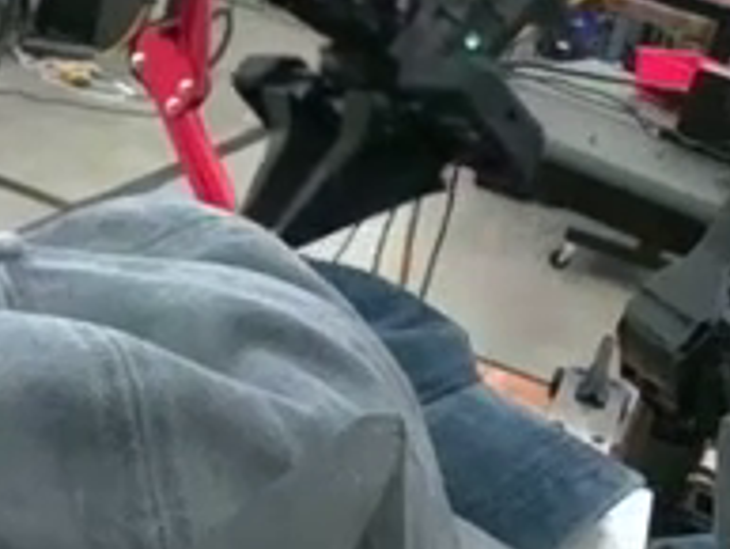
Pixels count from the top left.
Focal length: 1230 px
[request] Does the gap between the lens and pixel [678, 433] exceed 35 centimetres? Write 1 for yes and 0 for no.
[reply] 1
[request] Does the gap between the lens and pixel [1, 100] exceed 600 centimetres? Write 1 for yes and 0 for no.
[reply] 0
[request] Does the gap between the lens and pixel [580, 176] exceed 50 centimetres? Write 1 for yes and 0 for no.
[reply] 1
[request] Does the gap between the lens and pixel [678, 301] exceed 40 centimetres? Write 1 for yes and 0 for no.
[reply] 1
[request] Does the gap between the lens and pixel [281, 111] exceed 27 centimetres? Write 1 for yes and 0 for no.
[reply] 1
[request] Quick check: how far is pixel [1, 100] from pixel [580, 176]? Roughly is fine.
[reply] Close to 238 centimetres.
